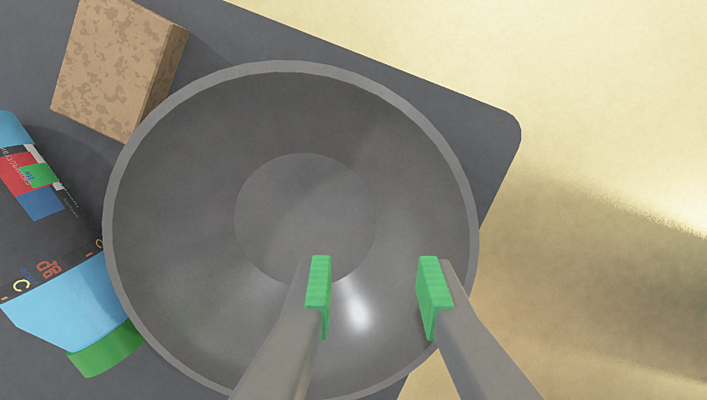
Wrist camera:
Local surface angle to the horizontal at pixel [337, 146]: 38°
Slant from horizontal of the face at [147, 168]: 66°
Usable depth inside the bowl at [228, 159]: 0.040 m
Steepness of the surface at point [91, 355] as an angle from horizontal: 13°
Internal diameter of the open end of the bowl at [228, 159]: 0.133 m
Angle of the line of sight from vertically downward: 16°
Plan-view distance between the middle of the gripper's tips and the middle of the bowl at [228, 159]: 0.029 m
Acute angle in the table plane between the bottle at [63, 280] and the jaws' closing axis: 65°
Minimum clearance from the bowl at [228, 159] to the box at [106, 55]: 0.020 m
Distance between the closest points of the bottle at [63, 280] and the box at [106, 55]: 0.016 m
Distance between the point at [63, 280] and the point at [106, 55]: 0.091 m
